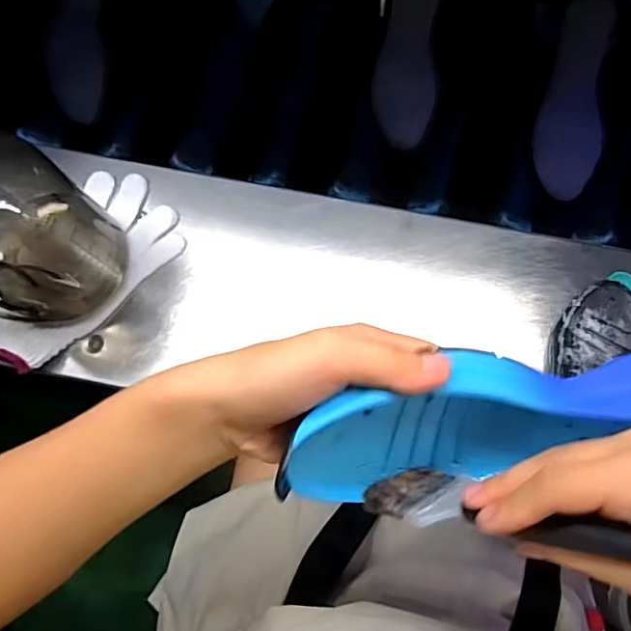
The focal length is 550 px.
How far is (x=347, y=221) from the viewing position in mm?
577

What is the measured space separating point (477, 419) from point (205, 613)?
308 millimetres

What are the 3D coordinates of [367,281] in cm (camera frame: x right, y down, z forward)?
(5.5, -3.5, 56.1)

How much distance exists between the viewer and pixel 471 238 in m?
0.554

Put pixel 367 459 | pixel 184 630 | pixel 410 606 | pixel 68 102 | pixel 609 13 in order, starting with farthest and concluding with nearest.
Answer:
pixel 68 102 → pixel 609 13 → pixel 184 630 → pixel 410 606 → pixel 367 459

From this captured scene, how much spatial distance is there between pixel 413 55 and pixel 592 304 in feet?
1.168

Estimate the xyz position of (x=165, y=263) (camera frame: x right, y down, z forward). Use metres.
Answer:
(-0.151, -0.054, 0.604)

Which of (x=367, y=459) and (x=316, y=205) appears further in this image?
(x=316, y=205)

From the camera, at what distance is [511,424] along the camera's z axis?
27.3 cm

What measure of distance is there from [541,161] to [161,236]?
16.83 inches

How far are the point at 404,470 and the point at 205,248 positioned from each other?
38.4cm

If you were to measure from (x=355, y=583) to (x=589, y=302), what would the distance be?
32.9cm

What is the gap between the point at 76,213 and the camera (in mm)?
595

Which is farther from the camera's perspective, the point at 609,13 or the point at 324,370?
the point at 609,13

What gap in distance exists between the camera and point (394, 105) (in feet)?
2.113

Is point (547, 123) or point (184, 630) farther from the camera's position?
point (547, 123)

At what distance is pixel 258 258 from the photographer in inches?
23.27

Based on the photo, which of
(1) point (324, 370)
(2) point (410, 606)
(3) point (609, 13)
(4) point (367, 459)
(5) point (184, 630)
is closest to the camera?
(1) point (324, 370)

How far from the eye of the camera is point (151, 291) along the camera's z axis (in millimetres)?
603

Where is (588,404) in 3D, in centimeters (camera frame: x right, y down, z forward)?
(13.0, 4.3, 24.5)

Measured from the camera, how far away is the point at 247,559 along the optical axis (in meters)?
0.466

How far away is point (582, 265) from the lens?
21.01 inches

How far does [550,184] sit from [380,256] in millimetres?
229
